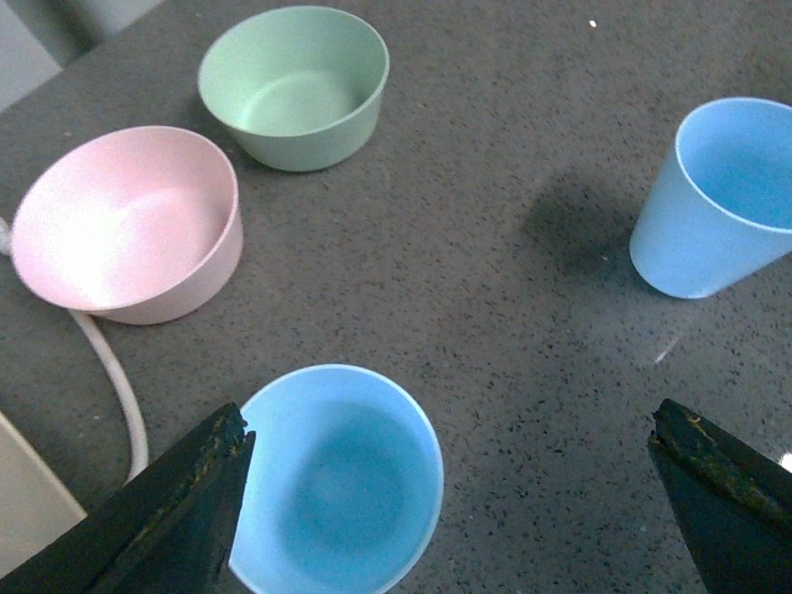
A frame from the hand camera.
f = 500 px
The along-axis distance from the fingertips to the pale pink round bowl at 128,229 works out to 21 centimetres.
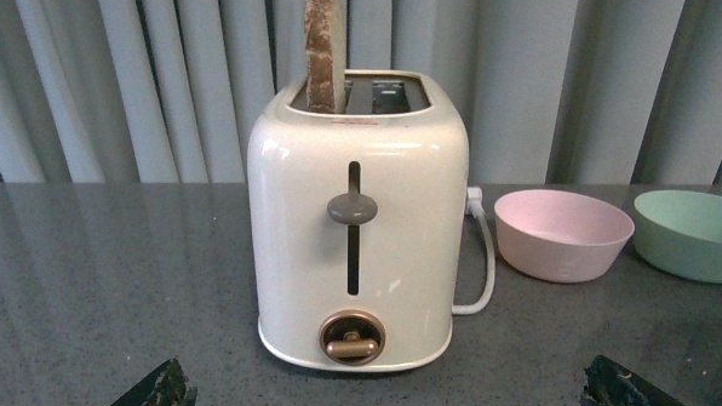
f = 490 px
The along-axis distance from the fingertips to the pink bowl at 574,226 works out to 35 centimetres.
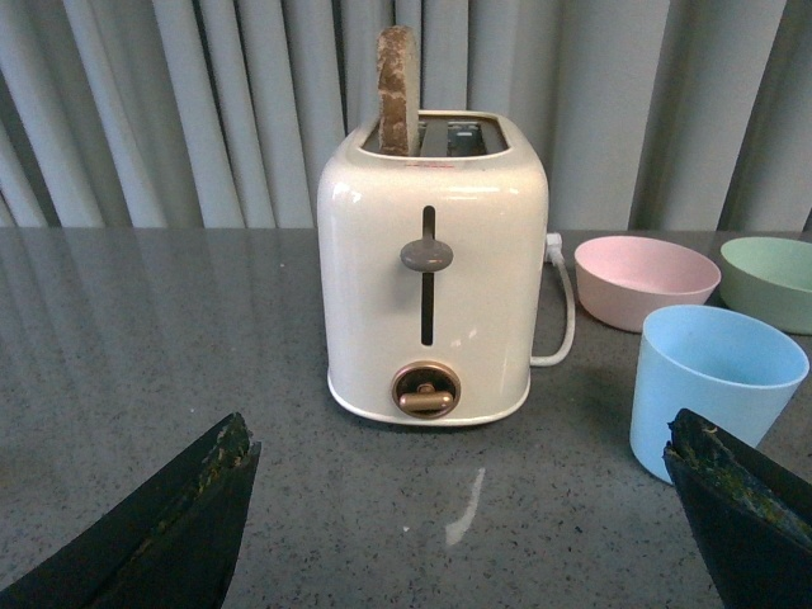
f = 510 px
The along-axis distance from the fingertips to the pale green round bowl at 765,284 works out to 28 centimetres.
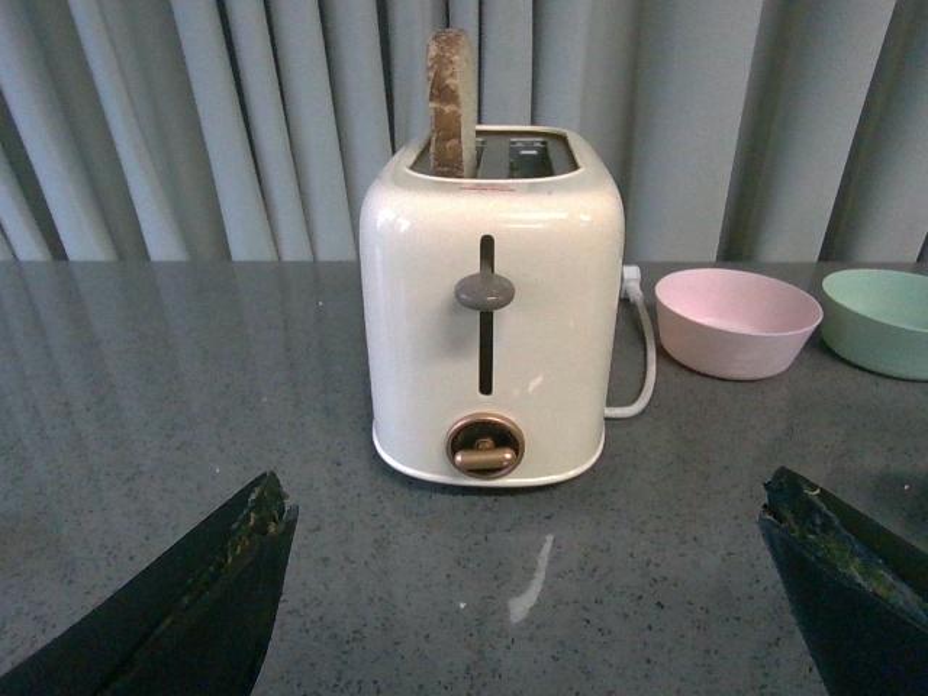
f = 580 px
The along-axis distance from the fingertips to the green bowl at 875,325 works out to 28 centimetres.
